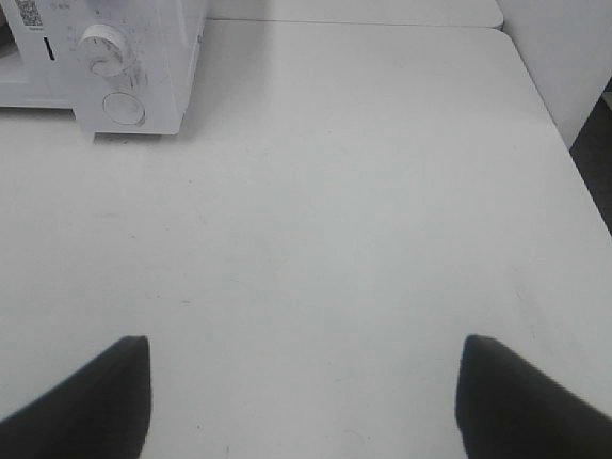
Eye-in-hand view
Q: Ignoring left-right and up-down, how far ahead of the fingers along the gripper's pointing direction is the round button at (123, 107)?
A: Roughly 396 mm.
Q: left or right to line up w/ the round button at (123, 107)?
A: Left.
